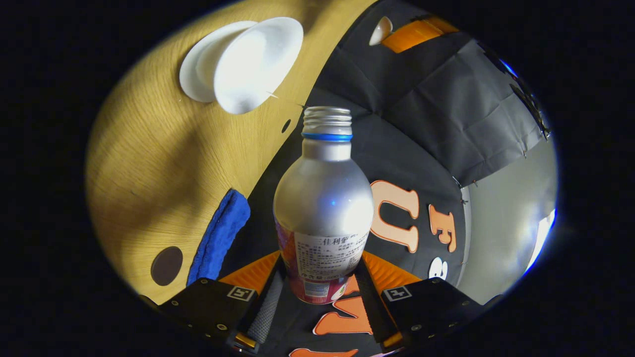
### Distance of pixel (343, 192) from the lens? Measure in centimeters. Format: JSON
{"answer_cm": 7.6}

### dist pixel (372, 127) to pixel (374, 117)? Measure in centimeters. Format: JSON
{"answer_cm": 7.9}

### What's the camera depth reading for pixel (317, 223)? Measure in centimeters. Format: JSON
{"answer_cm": 7.3}

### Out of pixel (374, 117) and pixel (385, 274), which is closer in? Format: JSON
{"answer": "pixel (385, 274)"}

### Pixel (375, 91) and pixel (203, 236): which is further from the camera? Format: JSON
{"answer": "pixel (375, 91)"}

